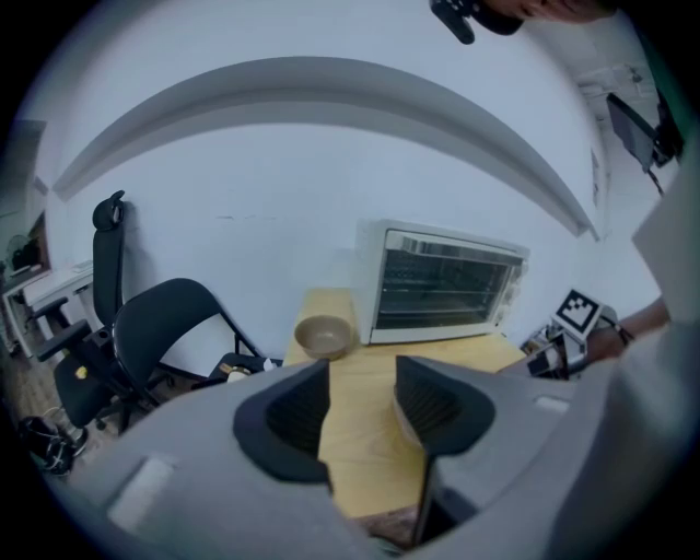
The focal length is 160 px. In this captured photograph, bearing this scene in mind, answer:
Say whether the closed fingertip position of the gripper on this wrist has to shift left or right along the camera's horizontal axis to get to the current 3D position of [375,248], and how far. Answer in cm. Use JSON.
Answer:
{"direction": "right", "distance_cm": 2.6}

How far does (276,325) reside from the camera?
664 millimetres

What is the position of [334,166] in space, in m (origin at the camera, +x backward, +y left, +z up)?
(-0.520, 0.078, 0.397)

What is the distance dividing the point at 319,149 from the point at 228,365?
0.942 metres

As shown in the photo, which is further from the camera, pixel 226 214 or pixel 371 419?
pixel 226 214

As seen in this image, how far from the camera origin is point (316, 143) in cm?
48.4

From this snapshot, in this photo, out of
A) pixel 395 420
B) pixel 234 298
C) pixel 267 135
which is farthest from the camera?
pixel 234 298

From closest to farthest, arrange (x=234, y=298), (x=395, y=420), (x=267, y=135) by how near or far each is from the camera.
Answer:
1. (x=395, y=420)
2. (x=267, y=135)
3. (x=234, y=298)

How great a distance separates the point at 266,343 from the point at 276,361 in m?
0.094

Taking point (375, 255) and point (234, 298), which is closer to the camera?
point (375, 255)

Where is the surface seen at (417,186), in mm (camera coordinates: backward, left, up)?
(-582, -242, 363)

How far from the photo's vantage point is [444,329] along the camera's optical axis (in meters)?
0.369

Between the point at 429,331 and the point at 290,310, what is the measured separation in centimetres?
53.4

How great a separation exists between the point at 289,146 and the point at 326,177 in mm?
184

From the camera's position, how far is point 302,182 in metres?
0.519

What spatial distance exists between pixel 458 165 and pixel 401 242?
0.653 meters

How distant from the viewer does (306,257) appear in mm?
600

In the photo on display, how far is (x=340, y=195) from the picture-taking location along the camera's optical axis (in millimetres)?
554

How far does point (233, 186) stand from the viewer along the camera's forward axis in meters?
0.478

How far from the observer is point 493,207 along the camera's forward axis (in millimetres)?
659

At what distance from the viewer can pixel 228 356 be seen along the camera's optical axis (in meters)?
0.620

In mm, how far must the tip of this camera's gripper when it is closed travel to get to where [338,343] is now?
276

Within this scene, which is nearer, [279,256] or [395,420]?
[395,420]

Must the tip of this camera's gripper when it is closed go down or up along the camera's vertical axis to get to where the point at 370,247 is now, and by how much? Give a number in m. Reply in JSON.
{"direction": "up", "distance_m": 0.106}

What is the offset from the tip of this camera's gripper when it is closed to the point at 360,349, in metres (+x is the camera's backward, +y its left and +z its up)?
(-0.235, -0.002, -0.104)

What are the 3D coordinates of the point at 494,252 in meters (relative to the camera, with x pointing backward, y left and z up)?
(-0.267, -0.273, 0.051)

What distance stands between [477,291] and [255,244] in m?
0.739
